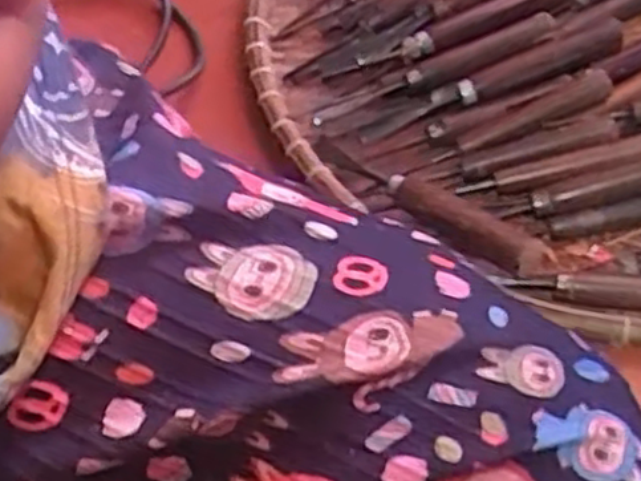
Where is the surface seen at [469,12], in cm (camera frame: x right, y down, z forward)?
(9.9, -15.1, 59.1)

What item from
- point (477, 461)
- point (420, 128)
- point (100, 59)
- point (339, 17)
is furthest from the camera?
point (339, 17)

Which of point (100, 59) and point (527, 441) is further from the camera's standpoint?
point (100, 59)

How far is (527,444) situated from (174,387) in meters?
0.135

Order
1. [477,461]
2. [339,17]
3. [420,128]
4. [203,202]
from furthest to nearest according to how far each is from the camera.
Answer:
[339,17] → [420,128] → [203,202] → [477,461]

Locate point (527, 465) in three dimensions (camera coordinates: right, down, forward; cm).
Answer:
(7.8, 8.5, 33.2)

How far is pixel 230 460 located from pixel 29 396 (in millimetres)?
78

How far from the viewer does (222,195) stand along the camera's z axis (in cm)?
37.0

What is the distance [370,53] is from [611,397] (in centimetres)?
31.1

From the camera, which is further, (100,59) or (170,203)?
(100,59)

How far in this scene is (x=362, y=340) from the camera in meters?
0.351

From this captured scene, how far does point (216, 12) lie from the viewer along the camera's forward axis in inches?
27.43

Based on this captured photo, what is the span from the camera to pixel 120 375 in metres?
0.353

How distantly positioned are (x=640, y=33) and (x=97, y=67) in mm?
373

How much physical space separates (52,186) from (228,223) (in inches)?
2.57

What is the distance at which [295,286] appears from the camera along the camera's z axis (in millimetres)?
356

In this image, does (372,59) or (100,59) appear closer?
(100,59)

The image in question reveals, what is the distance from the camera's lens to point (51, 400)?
1.165 feet

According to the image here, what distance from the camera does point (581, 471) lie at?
337 mm

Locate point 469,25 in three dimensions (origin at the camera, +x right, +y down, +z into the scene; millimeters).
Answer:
(99, -142, 590)

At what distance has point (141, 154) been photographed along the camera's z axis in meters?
0.380

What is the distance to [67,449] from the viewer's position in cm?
35.2
